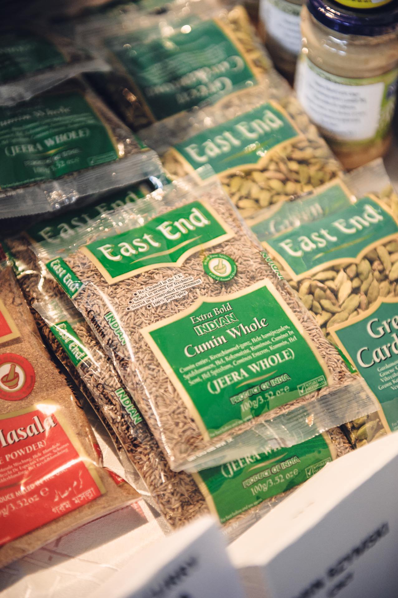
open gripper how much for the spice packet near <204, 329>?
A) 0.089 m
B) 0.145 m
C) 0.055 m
A
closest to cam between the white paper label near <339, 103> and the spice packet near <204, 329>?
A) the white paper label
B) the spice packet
B
